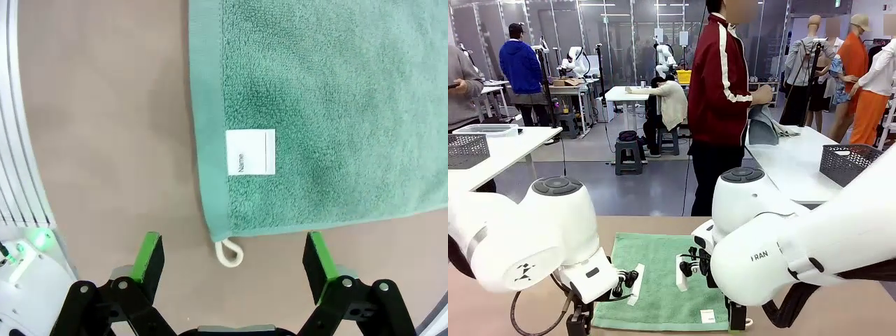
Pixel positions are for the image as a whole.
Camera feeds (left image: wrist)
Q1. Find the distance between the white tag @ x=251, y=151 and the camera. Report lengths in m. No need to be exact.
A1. 0.16 m

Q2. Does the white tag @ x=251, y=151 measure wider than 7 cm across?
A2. no

